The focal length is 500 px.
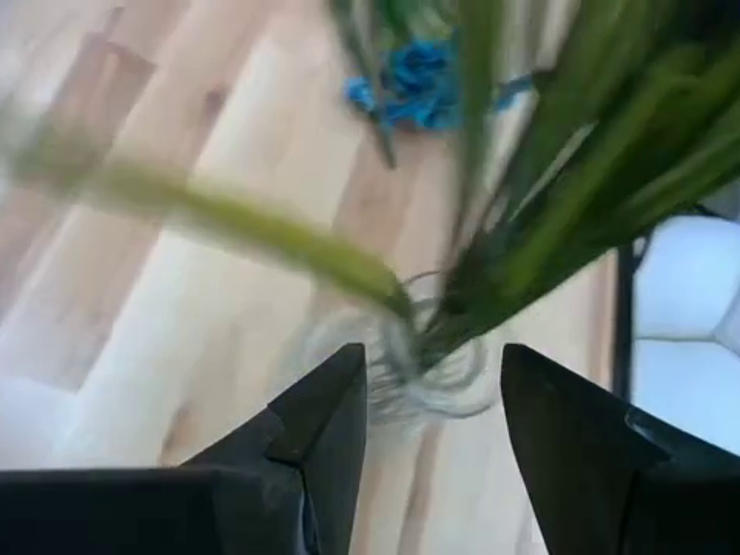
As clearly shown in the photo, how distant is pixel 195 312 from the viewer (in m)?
0.269

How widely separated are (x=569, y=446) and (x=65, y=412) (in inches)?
9.31

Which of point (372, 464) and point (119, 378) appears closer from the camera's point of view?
point (119, 378)

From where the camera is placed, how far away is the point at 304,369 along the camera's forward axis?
282mm

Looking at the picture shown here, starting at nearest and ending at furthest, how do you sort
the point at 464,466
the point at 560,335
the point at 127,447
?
the point at 127,447 → the point at 464,466 → the point at 560,335

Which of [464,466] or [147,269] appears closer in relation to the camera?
[147,269]

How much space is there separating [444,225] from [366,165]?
69mm

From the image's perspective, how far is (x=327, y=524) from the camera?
71mm

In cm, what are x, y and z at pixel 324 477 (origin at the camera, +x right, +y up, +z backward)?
(-0.6, -2.7, -6.7)

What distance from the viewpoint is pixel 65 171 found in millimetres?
266

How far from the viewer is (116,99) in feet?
0.948

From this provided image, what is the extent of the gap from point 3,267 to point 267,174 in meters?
0.143

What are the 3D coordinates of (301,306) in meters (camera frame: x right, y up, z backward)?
(-0.040, -0.017, -0.293)

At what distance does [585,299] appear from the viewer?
38.3 cm

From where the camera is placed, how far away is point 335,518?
0.247 ft

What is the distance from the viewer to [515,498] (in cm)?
30.8

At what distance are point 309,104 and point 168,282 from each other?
154 mm
